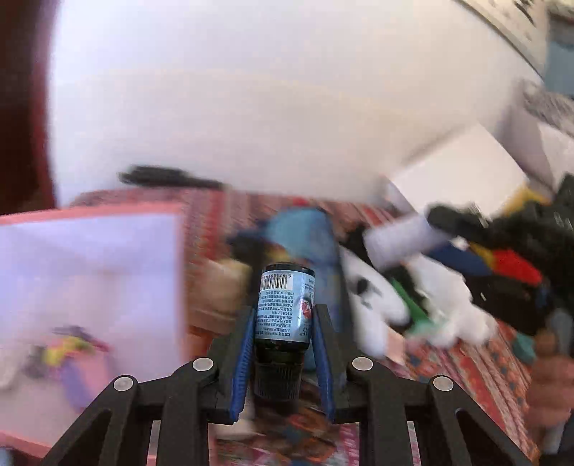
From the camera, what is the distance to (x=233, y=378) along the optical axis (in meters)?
0.06

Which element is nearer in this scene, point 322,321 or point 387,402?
point 387,402

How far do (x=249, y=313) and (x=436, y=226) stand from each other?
135mm

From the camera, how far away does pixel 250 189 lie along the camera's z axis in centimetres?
52.8

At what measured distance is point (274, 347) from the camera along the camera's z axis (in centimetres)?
9.5

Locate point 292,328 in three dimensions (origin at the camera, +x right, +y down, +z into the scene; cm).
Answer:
(0.3, 4.1, 9.8)

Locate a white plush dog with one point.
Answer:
(427, 287)

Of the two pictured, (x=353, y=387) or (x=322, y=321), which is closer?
(x=353, y=387)

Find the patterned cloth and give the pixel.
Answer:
(477,362)

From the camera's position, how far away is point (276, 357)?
0.317ft

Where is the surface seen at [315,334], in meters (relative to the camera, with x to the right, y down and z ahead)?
(0.013, 0.043, 0.093)

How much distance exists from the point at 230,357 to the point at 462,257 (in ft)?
0.58

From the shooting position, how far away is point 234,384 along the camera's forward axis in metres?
0.06

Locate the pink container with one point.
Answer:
(90,272)

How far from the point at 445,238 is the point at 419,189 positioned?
448 mm

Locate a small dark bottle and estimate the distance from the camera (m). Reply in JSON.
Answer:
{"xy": [283, 312], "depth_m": 0.101}

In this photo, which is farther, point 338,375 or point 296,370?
point 296,370

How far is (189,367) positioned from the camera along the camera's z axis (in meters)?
0.06

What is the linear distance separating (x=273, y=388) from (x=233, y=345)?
0.131 feet

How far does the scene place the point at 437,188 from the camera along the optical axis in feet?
1.53

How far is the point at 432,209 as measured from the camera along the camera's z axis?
13.1cm
